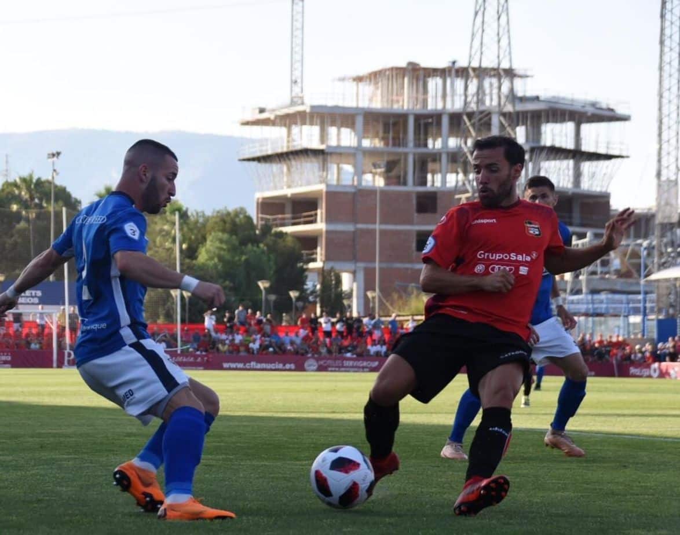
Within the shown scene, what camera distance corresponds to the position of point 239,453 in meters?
11.1

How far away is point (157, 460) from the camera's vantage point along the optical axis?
733 cm

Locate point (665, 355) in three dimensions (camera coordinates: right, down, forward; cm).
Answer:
(1211, 328, 4919)

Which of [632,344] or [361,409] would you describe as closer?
[361,409]

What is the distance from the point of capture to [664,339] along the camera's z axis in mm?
55469

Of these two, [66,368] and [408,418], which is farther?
[66,368]

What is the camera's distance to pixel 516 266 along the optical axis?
25.1ft

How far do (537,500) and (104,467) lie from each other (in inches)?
136

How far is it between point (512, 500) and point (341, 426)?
7576mm

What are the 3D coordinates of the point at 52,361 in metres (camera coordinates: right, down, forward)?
(-10.44, 3.42, 48.16)

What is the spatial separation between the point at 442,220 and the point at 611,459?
4.14m

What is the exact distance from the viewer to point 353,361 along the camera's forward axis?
49.0 meters

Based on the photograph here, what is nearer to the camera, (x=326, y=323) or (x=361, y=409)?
(x=361, y=409)

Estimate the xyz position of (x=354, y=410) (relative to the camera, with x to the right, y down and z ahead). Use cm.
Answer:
(22, 209, 1939)

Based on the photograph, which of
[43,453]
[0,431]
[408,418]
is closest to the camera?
[43,453]

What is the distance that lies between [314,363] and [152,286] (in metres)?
42.1

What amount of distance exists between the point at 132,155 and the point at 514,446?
6.28m

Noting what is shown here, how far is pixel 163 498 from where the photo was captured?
7.12 meters

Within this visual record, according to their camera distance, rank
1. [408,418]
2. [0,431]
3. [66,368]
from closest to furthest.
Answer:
[0,431] < [408,418] < [66,368]

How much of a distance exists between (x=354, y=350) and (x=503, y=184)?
43248 mm

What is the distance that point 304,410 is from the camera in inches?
760

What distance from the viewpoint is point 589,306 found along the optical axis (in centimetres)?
7019

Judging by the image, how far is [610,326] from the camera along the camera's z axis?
233 feet
